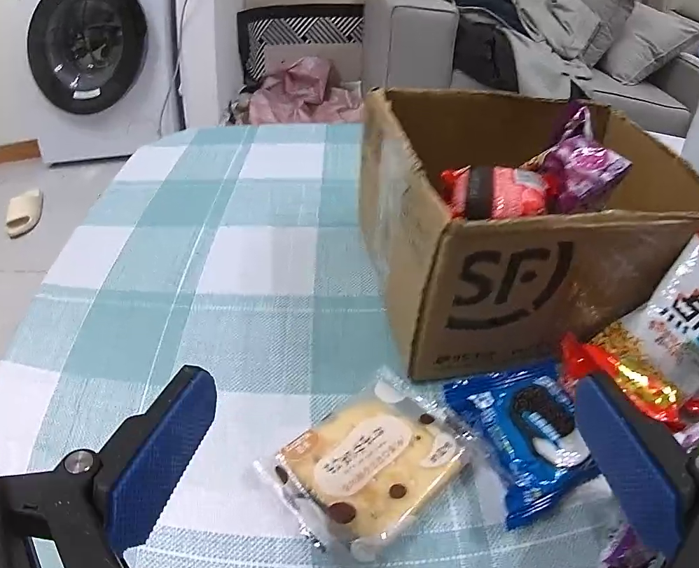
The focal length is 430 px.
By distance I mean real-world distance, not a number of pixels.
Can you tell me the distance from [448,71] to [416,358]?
134.2 cm

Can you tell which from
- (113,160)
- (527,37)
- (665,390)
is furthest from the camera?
(113,160)

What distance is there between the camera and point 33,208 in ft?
4.526

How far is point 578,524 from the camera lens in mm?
193

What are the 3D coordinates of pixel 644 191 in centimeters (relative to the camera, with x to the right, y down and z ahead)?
(26.3, -7.9, 31.4)

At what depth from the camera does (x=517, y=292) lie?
8.78 inches

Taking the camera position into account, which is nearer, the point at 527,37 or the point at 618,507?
the point at 618,507

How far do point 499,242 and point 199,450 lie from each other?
0.206 metres

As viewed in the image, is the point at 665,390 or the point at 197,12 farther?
the point at 197,12

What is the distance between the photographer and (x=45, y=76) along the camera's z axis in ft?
4.378

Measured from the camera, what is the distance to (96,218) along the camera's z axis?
1.338 feet

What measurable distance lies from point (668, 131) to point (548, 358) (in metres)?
1.886

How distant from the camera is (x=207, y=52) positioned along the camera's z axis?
1.465m

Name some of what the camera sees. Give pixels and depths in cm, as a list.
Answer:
- checked tablecloth (239,255): 37.1 cm
- brown cardboard box (512,291): 22.2 cm
- blue cookie pack (529,431): 21.1 cm
- wrapped yellow cake (372,466): 21.5 cm
- purple bag (589,161): 24.4 cm
- grey sofa (642,102): 136.5 cm

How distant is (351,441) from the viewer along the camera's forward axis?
0.735ft

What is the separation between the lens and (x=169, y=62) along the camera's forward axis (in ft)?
4.748

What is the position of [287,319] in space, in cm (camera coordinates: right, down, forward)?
(-4.6, 2.6, 32.0)

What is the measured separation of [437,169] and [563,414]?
0.795 ft
